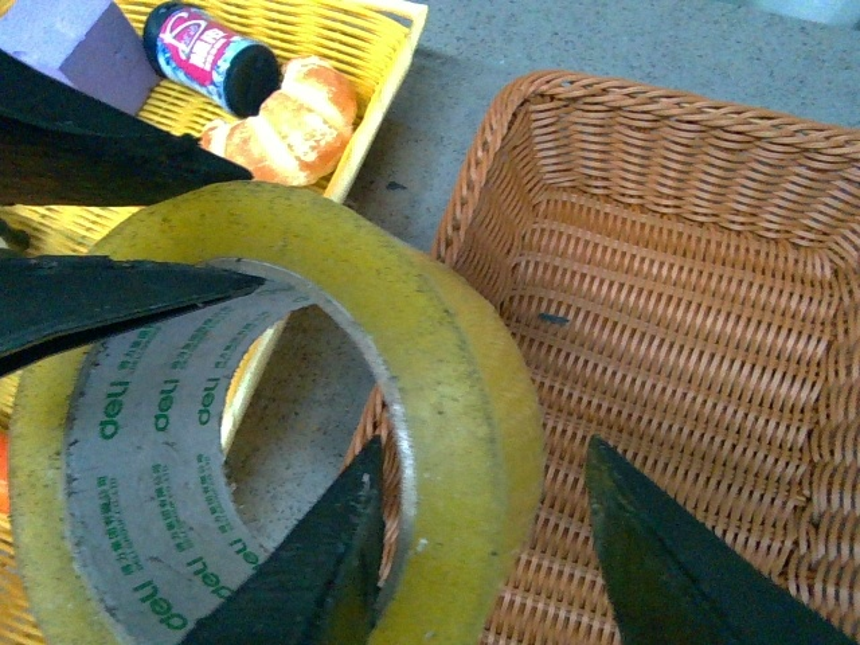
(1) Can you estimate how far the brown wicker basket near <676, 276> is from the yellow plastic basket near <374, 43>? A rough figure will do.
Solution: About 23 centimetres
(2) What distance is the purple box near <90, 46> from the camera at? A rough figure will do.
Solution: About 32 centimetres
